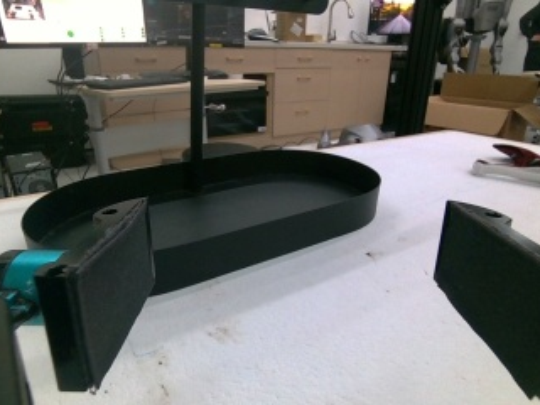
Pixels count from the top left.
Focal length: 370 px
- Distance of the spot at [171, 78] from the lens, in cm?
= 161.2
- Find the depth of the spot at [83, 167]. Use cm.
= 249.4
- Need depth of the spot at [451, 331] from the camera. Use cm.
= 19.6
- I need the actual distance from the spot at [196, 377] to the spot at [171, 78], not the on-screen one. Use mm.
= 1631
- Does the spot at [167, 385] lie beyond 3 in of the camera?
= Yes.
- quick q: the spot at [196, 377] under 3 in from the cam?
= No.
